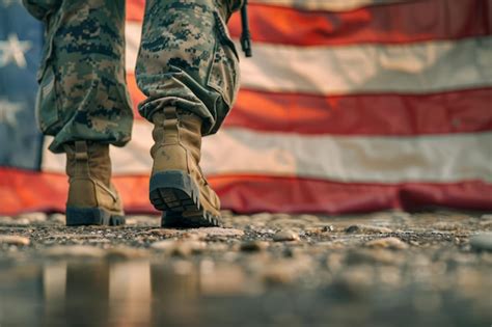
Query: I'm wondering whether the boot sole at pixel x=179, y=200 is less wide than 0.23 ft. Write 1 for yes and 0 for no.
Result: 0
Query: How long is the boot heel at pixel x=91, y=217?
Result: 0.4 ft
